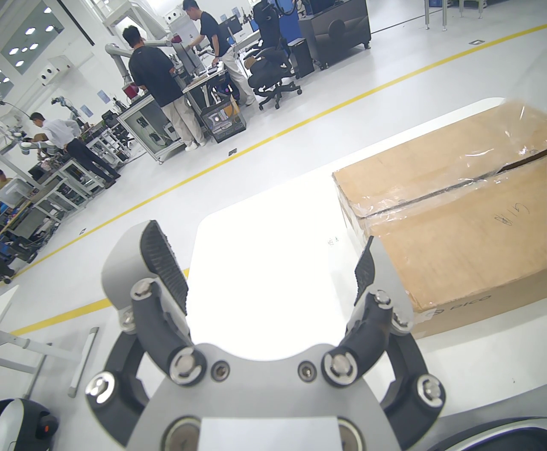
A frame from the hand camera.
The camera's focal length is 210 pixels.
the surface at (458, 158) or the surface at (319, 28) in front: surface at (458, 158)
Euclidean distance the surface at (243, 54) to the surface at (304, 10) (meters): 1.12
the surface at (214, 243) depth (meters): 0.64
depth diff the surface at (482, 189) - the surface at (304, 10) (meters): -2.55
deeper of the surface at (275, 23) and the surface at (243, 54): surface at (243, 54)
